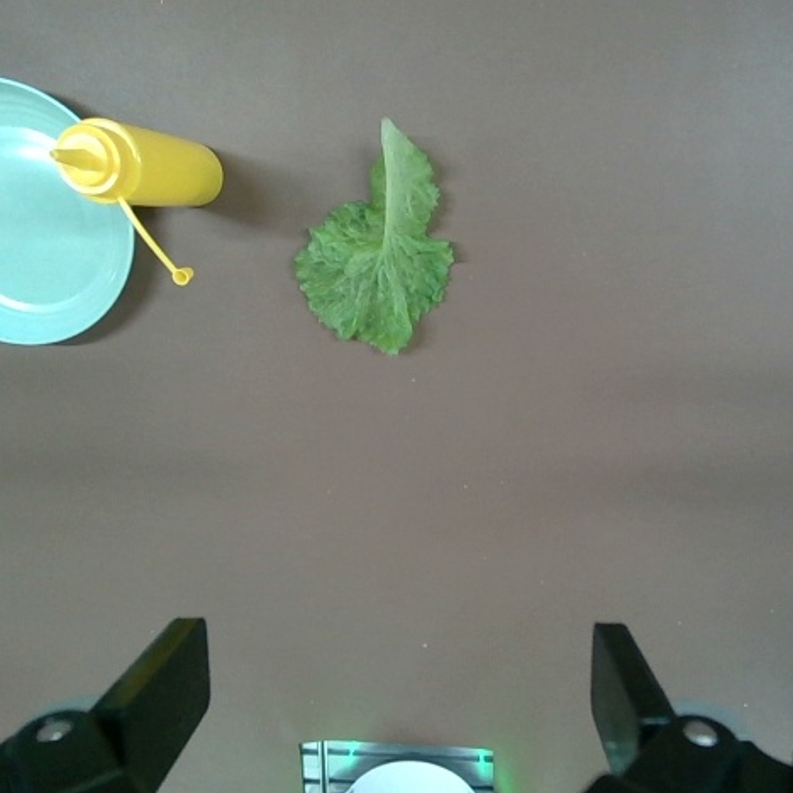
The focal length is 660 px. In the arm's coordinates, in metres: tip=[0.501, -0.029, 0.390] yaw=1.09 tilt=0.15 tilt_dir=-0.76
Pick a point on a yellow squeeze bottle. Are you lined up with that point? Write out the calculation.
Yellow squeeze bottle: pixel (116, 163)
Where the gripper would land: (451, 349)
Offset right in the picture ≈ -0.184 m
Offset up in the picture ≈ 0.136 m
Picture right, in the arm's axes = (cos(yaw), sin(yaw)) = (cos(1.09), sin(1.09)) = (0.462, 0.887)
Picture up, in the arm's axes = (-sin(yaw), cos(yaw)) = (-0.887, 0.462)
Move = offset right × picture right + offset up × picture up = -0.184 × (0.462, 0.887) + 0.136 × (-0.887, 0.462) = (-0.206, -0.100) m
Target = tip + move = (0.501, -0.029) + (-0.206, -0.100) = (0.295, -0.129) m
Length of the move = √((-0.206)² + (-0.100)²) = 0.229 m
Lined up (within 0.02 m)? 0.229 ≥ 0.02, so no
